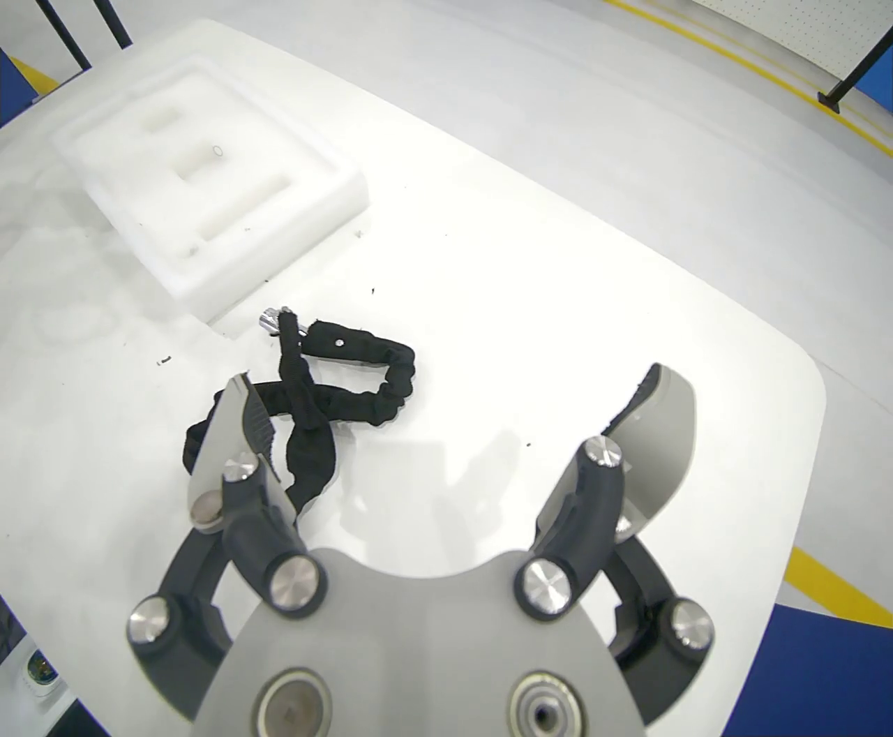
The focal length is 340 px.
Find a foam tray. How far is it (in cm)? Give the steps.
Position in the image: (326, 182)
Edge pixels: (122, 236), (284, 114)
Span in the image = √((284 - 122)² + (236 - 114)²) = 203 px
Actual span ≈ 19.4 cm
Depth = focal length × actual span / span in the image = 340 × 19.4 / 203 = 32.5 cm
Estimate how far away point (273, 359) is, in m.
0.285
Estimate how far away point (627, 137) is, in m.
1.280
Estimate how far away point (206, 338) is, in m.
0.288
